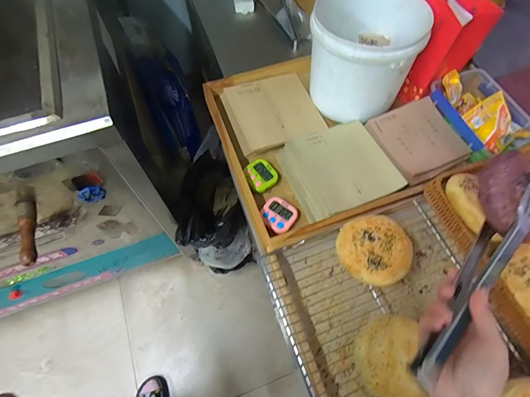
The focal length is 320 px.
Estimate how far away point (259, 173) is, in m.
0.636
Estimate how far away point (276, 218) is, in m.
0.599
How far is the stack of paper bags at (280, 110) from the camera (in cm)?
70.3
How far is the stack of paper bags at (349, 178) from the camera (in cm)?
63.4
